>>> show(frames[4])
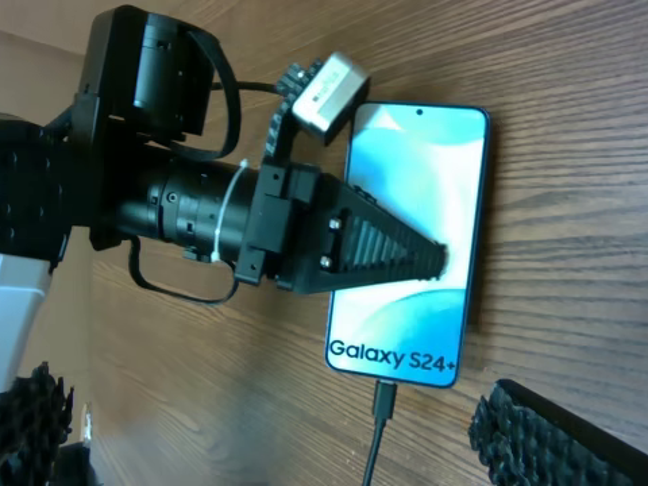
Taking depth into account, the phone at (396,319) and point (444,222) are 6.0 cm apart.
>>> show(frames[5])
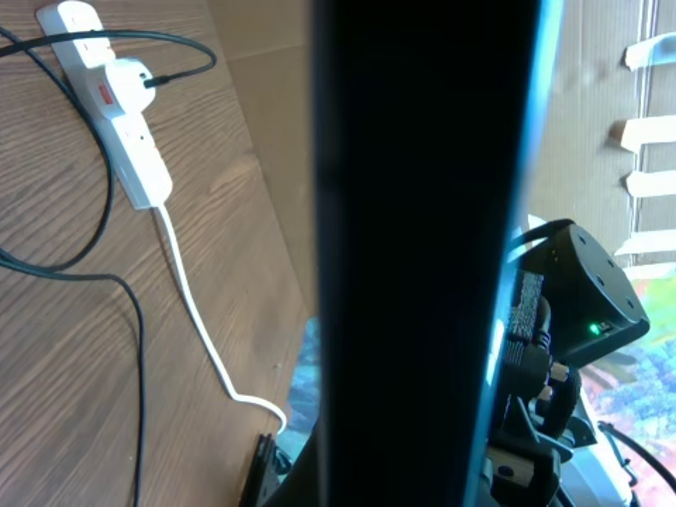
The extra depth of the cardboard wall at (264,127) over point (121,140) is 43.6 cm.
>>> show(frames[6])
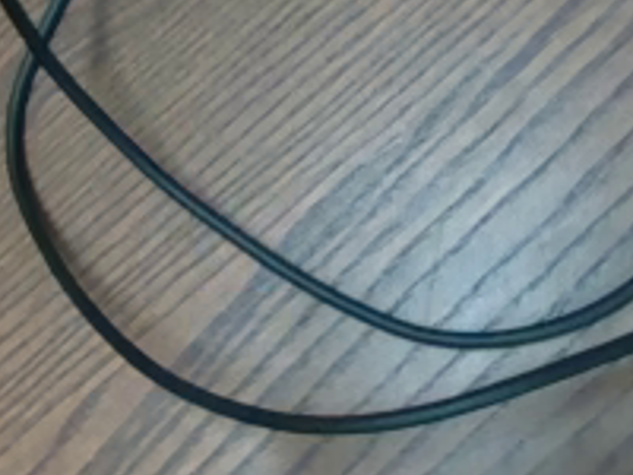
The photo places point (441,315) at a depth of 28.0 cm.
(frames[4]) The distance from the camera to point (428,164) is 25.2 cm.
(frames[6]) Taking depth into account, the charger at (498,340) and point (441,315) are 1.7 cm apart.
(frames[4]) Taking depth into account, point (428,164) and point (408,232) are 4.3 cm apart.
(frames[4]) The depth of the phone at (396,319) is 25.1 cm.
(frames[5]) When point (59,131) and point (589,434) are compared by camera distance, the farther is point (59,131).
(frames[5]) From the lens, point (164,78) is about 49.9 cm away.
